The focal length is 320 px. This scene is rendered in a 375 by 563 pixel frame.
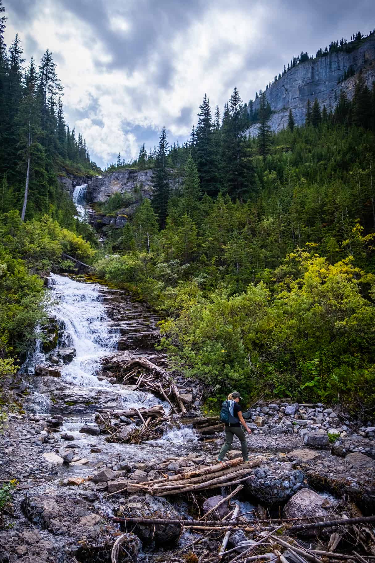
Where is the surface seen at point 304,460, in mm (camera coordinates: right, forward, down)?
(3089, 8587, 4719)

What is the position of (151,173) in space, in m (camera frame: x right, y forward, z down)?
(-8.65, 75.57, -25.94)

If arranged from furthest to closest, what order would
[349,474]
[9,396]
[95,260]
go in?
1. [95,260]
2. [9,396]
3. [349,474]

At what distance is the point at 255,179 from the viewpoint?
5004cm

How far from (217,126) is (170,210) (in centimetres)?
4159

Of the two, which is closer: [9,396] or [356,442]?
[356,442]

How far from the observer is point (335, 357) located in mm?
14337

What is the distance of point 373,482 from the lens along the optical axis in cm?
710

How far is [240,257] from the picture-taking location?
2938cm

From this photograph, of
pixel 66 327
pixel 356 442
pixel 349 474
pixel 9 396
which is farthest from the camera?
pixel 66 327

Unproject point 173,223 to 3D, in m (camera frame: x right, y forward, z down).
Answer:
(-1.85, 39.36, -7.29)

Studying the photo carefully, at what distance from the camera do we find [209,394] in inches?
596

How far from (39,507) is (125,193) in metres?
63.9

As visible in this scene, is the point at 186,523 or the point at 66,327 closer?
the point at 186,523

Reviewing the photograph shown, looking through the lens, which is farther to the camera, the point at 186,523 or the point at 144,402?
the point at 144,402

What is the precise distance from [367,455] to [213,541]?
5.63 m

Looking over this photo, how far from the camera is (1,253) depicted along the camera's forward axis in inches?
795

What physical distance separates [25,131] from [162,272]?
28.3 metres

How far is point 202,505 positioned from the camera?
652 cm

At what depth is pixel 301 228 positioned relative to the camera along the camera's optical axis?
1346 inches

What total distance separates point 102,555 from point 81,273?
36.2 meters

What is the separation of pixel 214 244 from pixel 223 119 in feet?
117

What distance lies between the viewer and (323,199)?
3717 cm
